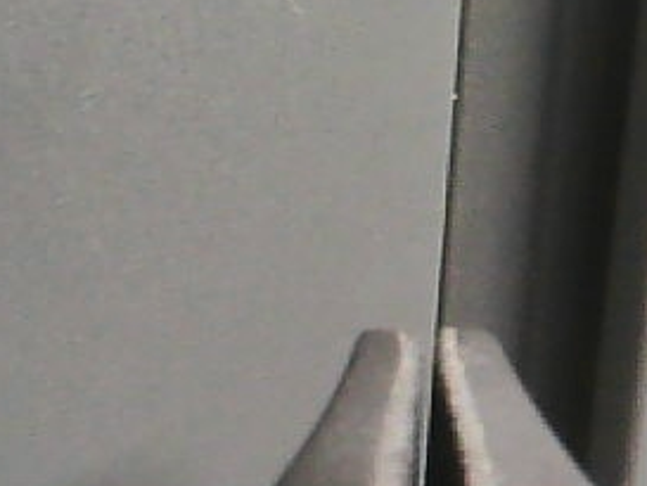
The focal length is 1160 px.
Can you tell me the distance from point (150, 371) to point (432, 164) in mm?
53

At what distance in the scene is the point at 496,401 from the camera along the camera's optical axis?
3.84 inches

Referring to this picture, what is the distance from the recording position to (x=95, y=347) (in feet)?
0.503

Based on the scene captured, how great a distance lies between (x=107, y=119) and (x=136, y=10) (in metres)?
0.014

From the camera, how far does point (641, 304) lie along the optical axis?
230 millimetres

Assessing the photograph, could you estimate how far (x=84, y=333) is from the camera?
0.152 meters

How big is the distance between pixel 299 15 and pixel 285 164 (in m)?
0.021

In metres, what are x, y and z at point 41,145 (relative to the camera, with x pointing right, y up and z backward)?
(-0.032, 0.011, -0.138)

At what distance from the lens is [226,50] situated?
0.149 meters

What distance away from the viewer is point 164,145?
0.148 m

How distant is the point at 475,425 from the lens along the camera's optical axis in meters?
0.093

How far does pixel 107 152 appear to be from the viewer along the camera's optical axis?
14.4 cm

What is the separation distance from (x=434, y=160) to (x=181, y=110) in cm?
4.9

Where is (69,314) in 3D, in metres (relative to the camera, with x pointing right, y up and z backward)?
(-0.031, -0.008, -0.150)

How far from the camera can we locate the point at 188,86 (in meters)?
0.148

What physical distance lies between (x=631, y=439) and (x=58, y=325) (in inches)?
5.50

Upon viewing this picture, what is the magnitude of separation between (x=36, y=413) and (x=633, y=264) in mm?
123

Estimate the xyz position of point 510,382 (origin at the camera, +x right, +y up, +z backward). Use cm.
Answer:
(1.6, -1.2, -10.3)
